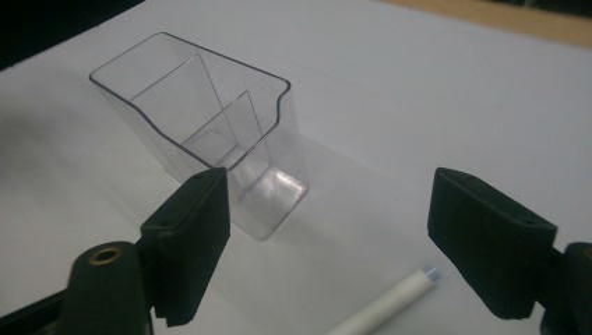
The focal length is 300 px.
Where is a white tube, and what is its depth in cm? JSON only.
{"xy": [366, 320], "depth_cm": 17.5}
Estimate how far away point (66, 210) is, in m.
0.26
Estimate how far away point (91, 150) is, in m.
0.30
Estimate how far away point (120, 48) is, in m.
0.43
